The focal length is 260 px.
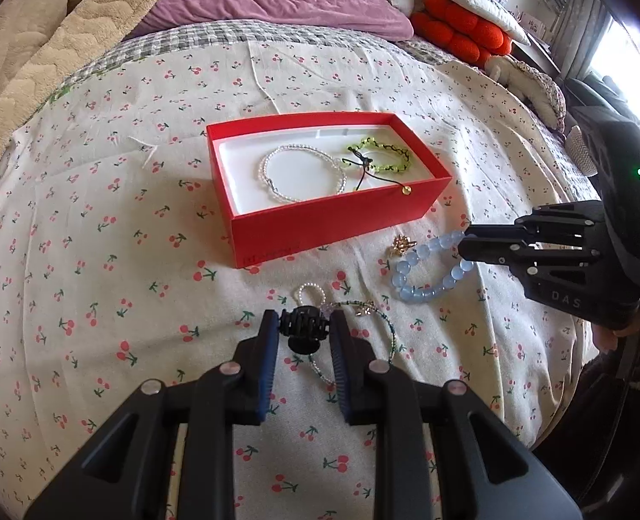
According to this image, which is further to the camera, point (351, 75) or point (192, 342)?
point (351, 75)

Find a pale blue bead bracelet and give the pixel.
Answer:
[423, 278]

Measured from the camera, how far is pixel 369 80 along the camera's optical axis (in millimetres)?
363

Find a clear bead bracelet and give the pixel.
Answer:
(300, 172)

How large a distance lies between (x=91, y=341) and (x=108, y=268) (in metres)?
0.055

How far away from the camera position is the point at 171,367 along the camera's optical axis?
0.131 meters

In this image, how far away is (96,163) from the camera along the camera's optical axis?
17.6 cm

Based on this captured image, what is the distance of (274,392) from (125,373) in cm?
9.7

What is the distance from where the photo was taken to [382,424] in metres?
0.061

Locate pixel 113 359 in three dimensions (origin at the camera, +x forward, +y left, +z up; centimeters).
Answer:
(11.9, 13.0, -6.5)

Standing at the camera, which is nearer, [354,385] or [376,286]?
[354,385]

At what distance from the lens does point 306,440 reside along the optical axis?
130mm

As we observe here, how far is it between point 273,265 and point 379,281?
81 millimetres

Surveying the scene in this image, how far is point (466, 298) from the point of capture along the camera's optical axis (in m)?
0.200

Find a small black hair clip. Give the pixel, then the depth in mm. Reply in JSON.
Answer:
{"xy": [303, 330], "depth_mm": 121}

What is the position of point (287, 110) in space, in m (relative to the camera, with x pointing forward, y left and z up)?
(0.263, 0.035, 0.171)

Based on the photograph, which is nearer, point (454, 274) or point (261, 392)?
point (261, 392)

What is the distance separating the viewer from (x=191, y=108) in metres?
0.228

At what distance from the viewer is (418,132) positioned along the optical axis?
317mm

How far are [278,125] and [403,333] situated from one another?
18.6 centimetres

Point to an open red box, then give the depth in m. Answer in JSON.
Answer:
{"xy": [335, 223], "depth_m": 0.176}
